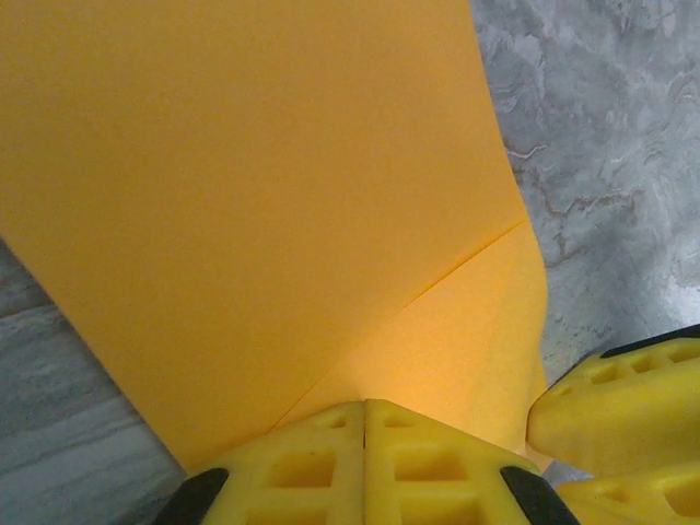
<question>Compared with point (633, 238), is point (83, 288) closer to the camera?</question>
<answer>yep</answer>
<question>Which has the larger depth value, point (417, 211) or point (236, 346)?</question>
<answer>point (417, 211)</answer>
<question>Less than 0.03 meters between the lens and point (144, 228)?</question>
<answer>nope</answer>
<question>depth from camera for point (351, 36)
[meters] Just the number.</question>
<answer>0.079</answer>
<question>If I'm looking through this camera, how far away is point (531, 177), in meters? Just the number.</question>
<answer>0.120</answer>
